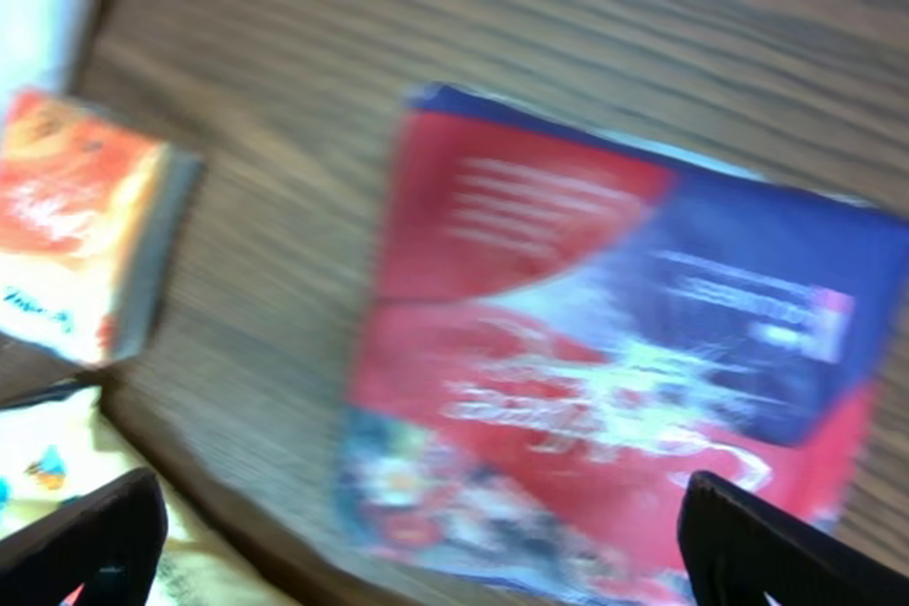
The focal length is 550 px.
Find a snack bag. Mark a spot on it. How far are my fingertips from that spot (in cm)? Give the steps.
Where the fingertips would meet: at (417, 501), depth ≈ 9.5 cm
Snack bag: at (638, 302), depth ≈ 12.8 cm
Ahead = object depth − fingertip depth = 12.8 − 9.5 = 3.3 cm
Right of the fingertips ≈ 5.2 cm
Down from the fingertips ≈ -3.4 cm
Straight-line distance = √(ahead² + right² + down²) = √(3.3² + 5.2² + (-3.4)²) = 7.0 cm
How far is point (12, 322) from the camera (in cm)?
17.2
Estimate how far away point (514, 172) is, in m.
0.128
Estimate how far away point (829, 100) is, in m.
0.171
